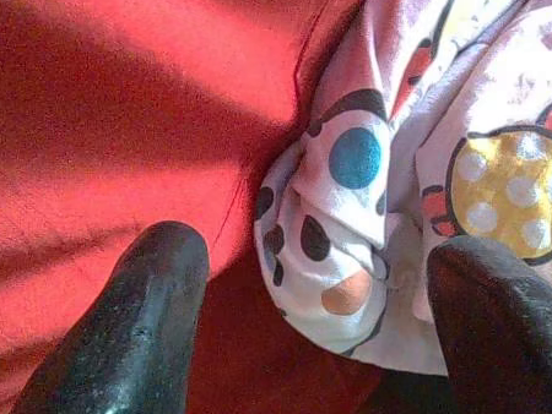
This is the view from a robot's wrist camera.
### depth from camera for the surface at [58, 55]
Answer in a sentence.
The estimated depth of the surface at [58, 55] from the camera is 9.7 cm.

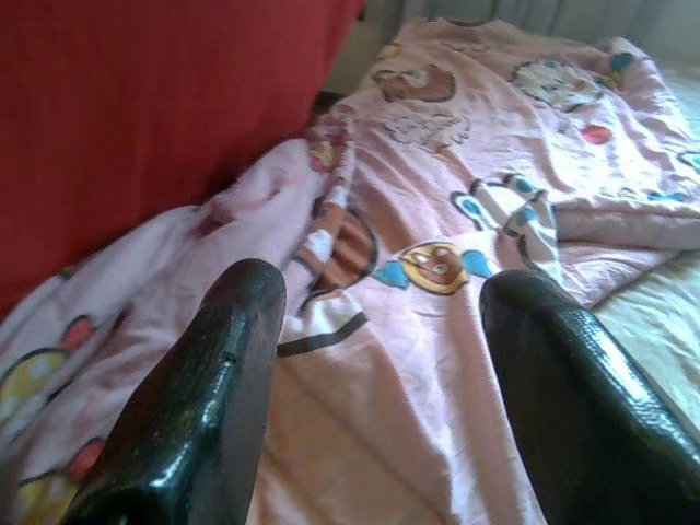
### depth from camera for the surface at [529, 468]
Answer in a sentence.
The estimated depth of the surface at [529, 468] from the camera is 7.9 cm.

